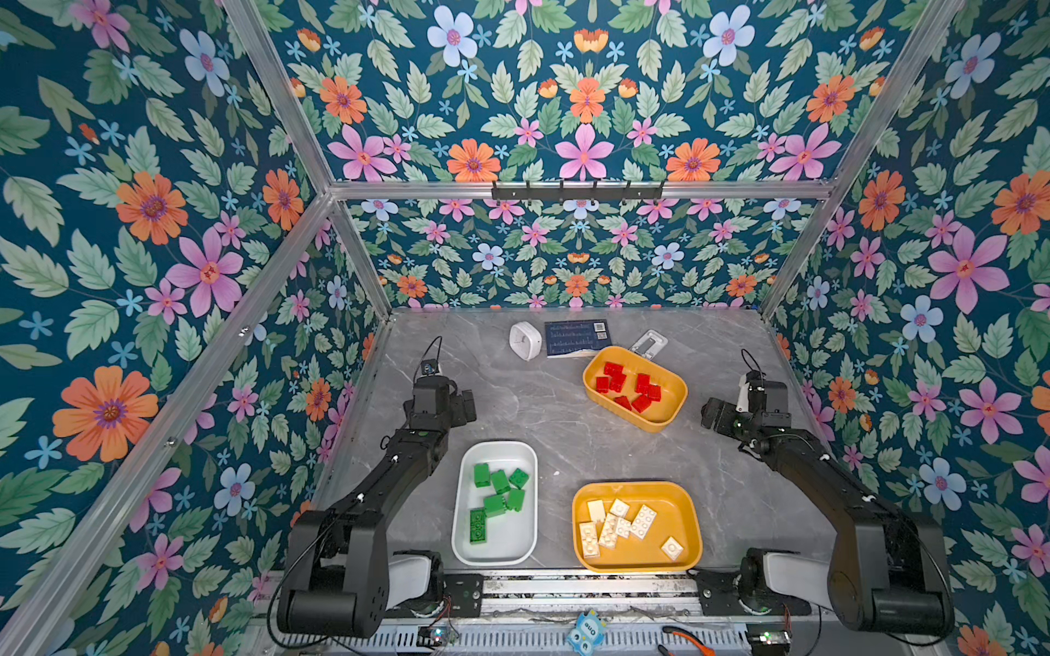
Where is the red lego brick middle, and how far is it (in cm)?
(642, 381), 103.5 cm
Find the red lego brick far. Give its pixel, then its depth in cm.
(614, 372), 105.2 cm
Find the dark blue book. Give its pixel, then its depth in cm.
(563, 339), 113.9 cm
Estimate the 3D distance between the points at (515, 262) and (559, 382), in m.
0.364
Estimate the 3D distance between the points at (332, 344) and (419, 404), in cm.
47.6
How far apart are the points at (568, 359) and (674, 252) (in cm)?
41.7
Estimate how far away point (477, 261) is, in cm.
112.5
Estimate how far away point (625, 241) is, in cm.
107.7
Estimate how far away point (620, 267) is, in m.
1.148
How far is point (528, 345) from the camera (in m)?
1.045
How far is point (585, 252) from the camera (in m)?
1.107
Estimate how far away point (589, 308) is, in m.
1.256
